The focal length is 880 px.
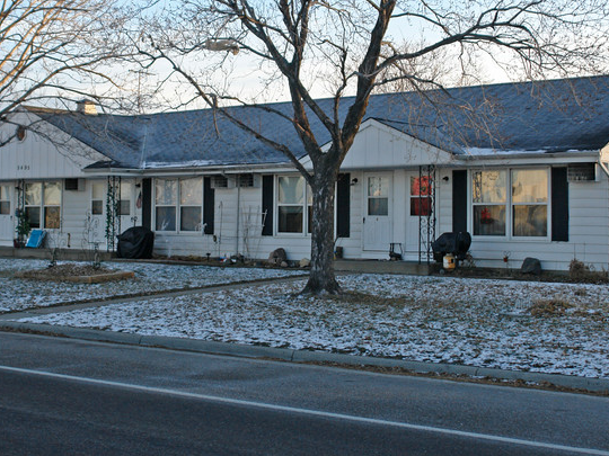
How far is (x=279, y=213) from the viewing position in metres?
24.8

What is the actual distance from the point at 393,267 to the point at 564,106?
290 inches

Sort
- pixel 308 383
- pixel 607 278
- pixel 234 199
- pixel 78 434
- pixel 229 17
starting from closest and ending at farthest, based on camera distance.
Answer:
pixel 78 434 → pixel 308 383 → pixel 229 17 → pixel 607 278 → pixel 234 199

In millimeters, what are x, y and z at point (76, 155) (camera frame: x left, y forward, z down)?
(7254, 27592, -2294)

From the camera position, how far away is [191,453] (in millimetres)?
6496

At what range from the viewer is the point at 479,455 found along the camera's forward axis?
21.9 ft

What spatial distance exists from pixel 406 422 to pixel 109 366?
4.23m

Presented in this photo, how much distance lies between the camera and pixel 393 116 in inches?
967

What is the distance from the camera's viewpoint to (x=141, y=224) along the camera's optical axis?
89.8 feet

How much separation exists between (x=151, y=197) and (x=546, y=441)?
21.4 meters

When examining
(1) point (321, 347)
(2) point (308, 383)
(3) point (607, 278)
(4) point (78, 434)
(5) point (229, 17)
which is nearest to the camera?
(4) point (78, 434)

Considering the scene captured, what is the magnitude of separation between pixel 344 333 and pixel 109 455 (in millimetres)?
6557

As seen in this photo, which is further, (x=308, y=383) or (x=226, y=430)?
(x=308, y=383)

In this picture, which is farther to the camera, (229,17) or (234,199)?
(234,199)

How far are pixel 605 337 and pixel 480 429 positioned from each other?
17.1ft

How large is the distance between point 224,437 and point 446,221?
15.6 metres

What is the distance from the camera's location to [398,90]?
15.5 m

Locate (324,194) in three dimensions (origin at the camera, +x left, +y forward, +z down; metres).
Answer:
(-0.36, 16.03, -0.62)

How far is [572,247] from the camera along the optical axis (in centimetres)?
2017

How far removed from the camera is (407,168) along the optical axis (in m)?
22.4

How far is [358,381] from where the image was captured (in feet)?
32.3

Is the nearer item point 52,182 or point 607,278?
point 607,278

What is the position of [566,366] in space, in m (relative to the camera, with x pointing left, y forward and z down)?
(-3.02, 10.36, 1.59)
